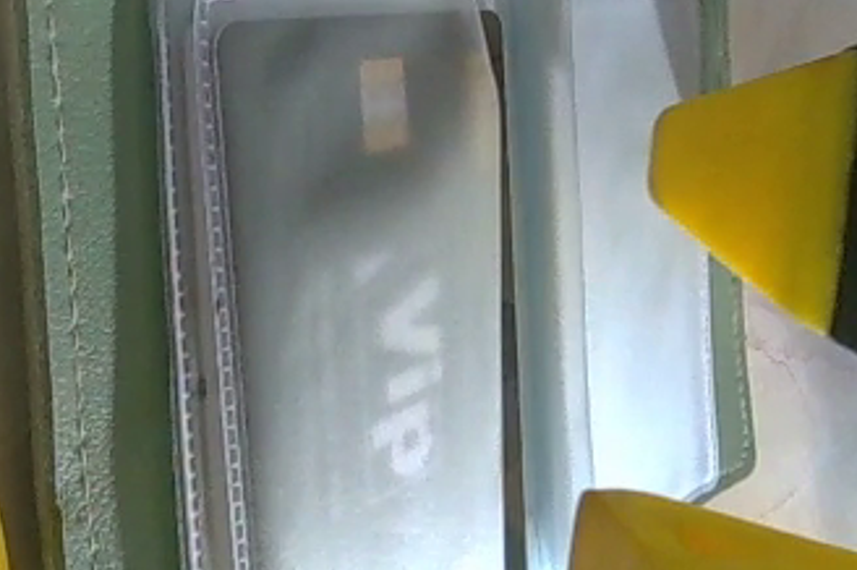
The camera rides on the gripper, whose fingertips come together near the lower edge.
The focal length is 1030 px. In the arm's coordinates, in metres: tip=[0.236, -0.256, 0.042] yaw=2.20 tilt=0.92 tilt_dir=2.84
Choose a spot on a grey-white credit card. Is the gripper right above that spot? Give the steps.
Grey-white credit card: pixel (359, 341)
Where the gripper would land: (184, 517)
Offset right in the picture ≈ 0.025 m
Offset up in the picture ≈ 0.015 m
Picture right, in the arm's axes = (cos(yaw), sin(yaw)) = (cos(2.20), sin(2.20)) = (-0.589, 0.808)
Picture up, in the arm's axes = (-sin(yaw), cos(yaw)) = (-0.808, -0.589)
Move = offset right × picture right + offset up × picture up = 0.025 × (-0.589, 0.808) + 0.015 × (-0.808, -0.589) = (-0.027, 0.011) m
Goal = tip + move = (0.236, -0.256) + (-0.027, 0.011) = (0.209, -0.245) m
Distance to move = √((-0.027)² + 0.011²) = 0.029 m
Lined up (within 0.02 m)? 0.029 ≥ 0.02, so no
